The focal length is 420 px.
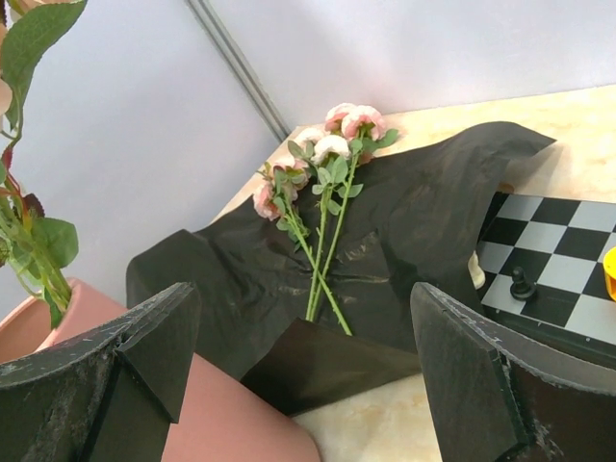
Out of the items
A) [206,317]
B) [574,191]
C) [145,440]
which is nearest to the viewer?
[145,440]

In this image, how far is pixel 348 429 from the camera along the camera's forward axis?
15.64 inches

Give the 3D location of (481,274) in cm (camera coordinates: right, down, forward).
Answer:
(16.3, 4.1, 38.8)

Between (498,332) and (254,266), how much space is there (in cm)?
58.4

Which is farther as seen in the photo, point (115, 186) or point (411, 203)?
point (115, 186)

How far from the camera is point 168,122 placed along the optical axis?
85.7 cm

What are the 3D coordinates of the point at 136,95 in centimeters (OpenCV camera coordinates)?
(-33.3, -26.2, 80.8)

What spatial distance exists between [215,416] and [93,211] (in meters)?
0.613

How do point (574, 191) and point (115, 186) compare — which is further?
point (115, 186)

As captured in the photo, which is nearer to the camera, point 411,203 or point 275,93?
point 411,203

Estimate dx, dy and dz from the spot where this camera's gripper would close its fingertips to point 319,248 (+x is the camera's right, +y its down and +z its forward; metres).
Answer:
(0.018, 0.004, 0.439)

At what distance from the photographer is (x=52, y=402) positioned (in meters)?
0.065

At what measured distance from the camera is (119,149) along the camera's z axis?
0.798m

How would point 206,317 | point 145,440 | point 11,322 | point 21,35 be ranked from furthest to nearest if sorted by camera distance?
1. point 206,317
2. point 11,322
3. point 21,35
4. point 145,440

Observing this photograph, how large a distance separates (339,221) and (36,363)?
1.796 ft

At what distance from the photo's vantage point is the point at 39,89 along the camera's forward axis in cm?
70.0

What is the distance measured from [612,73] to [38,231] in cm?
67.0

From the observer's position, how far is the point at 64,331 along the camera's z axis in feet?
0.725

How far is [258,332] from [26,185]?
482 mm

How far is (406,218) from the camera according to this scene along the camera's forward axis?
50.7 centimetres

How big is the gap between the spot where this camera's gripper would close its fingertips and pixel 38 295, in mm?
194

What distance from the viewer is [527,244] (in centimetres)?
39.5

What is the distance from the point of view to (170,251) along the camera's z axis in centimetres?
65.7

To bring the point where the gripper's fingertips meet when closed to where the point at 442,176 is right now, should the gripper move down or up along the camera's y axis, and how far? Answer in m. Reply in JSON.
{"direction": "up", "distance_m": 0.089}

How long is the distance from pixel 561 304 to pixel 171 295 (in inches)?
13.01

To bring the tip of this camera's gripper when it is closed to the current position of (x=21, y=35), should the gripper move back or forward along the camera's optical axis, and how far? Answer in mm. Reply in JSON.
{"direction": "forward", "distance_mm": 31}

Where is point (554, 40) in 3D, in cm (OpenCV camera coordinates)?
(33.5, -25.8, 55.5)
